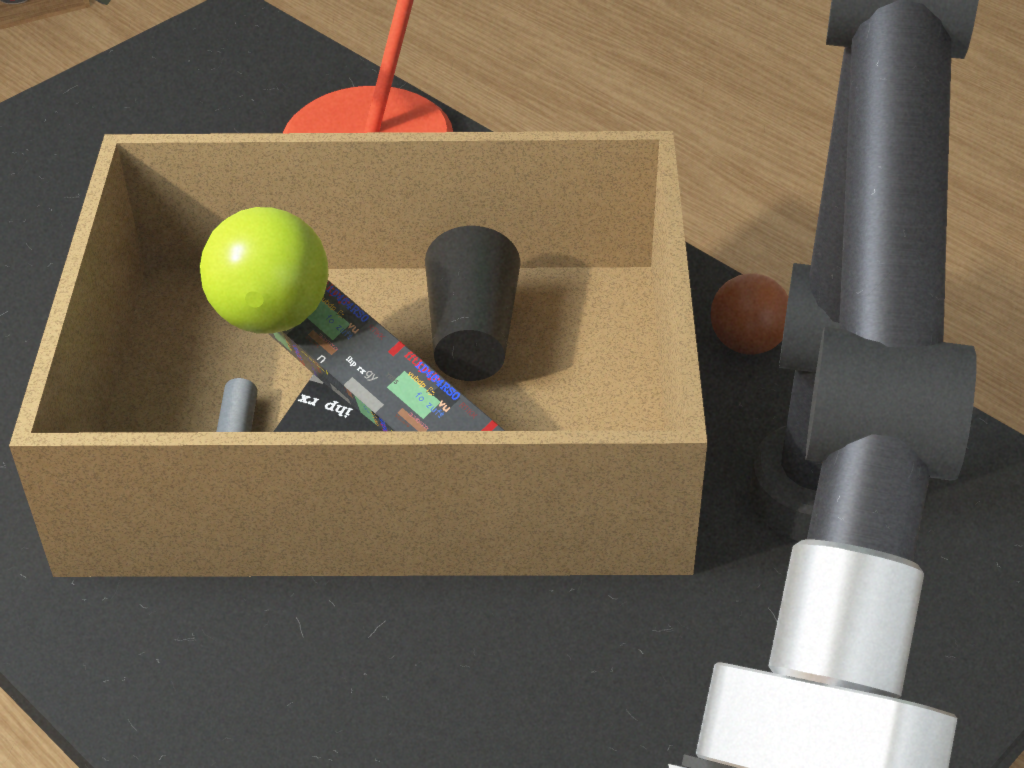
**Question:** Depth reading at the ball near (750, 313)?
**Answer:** Approx. 1113 mm

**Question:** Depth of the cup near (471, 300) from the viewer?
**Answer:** Approx. 1101 mm

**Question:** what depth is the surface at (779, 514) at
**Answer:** Approx. 1020 mm

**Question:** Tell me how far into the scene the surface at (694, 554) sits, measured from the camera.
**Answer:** Approx. 999 mm

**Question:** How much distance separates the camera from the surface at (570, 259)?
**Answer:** Approx. 1212 mm

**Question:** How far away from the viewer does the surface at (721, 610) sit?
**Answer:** Approx. 993 mm

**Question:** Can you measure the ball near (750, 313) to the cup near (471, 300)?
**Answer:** Approx. 191 mm

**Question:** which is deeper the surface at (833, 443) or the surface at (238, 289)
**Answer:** The surface at (238, 289)

